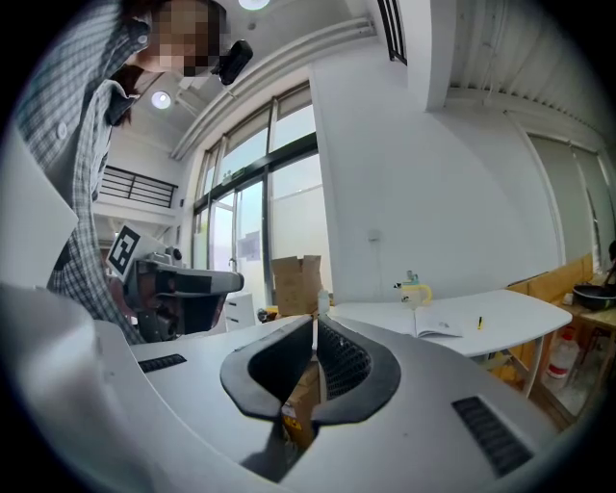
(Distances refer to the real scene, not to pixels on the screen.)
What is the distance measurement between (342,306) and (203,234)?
10.911 ft

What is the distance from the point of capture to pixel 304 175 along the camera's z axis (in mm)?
1820

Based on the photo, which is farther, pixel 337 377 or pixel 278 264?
pixel 278 264

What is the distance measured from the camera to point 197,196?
10.721ft

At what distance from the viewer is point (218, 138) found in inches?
128.04

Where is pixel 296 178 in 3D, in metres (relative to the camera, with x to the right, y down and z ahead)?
(-0.202, -0.900, 1.873)

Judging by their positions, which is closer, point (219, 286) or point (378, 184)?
point (219, 286)

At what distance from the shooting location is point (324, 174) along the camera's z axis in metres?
1.293

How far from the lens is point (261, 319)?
1316 millimetres

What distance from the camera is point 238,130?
9.678ft

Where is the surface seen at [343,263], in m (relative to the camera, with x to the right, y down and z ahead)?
(0.254, 0.151, 1.156)

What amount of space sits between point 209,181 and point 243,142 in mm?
1397

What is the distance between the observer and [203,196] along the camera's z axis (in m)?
2.953

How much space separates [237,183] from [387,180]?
2429 millimetres

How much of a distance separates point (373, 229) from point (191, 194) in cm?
444.7

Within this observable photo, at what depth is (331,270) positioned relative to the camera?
3.832ft

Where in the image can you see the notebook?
[439, 327]

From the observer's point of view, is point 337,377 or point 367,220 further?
point 367,220
